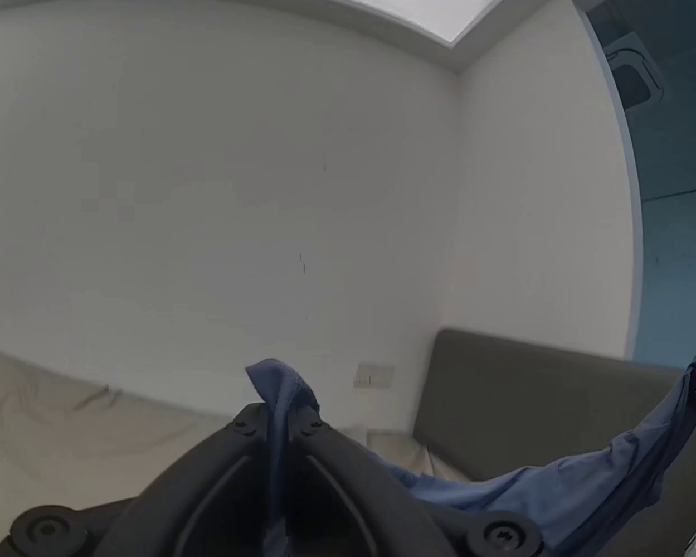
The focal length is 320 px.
* **point (x=263, y=66) camera distance:** 1.128 metres
* **range to point (x=195, y=268):** 1.035 metres
* **point (x=170, y=280) z distance from camera:** 1.002 metres
* **point (x=266, y=3) camera range:** 1.115 metres
* **point (x=195, y=268) → point (x=23, y=184) length:** 0.864 metres
